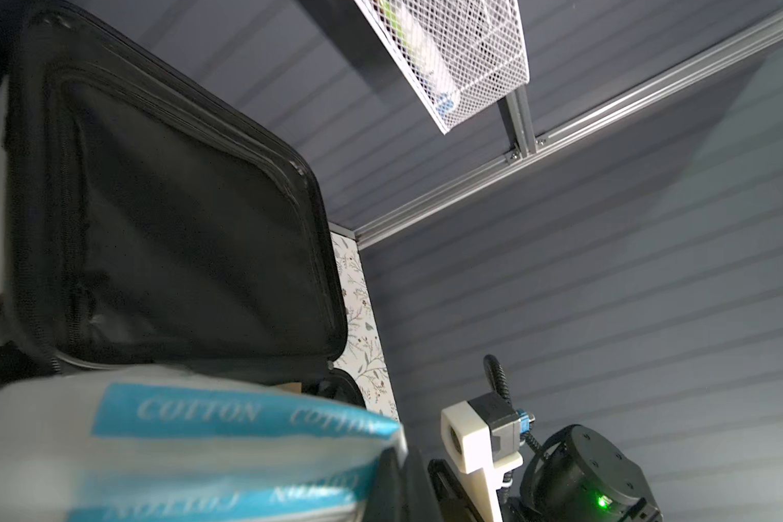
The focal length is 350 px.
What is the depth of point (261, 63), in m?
0.419
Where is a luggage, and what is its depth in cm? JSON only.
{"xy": [169, 258], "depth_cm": 33.7}
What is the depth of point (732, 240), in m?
0.595
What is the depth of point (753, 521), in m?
0.541
